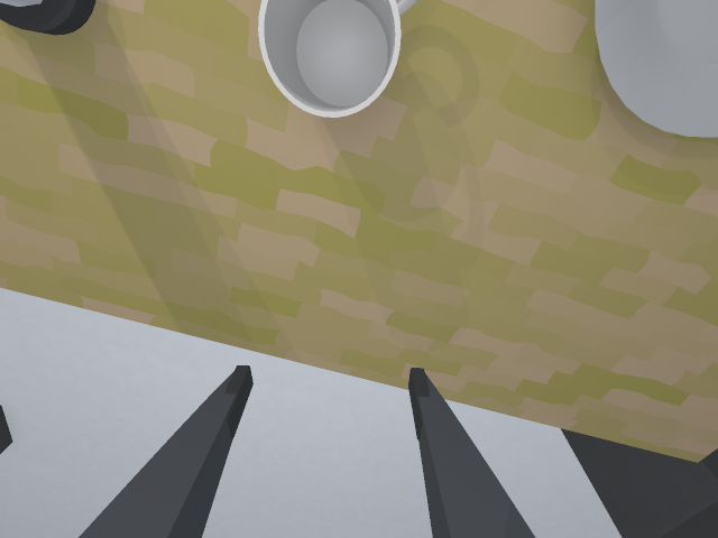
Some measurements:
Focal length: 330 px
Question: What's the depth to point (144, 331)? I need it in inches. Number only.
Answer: 58.5

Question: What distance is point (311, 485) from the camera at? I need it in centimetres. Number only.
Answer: 203.3

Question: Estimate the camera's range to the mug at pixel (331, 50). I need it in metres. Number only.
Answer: 0.246

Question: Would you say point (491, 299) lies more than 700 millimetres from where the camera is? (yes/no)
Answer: no

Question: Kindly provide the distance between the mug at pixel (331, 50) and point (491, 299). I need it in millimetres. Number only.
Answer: 275

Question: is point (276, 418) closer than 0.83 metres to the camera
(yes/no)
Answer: no

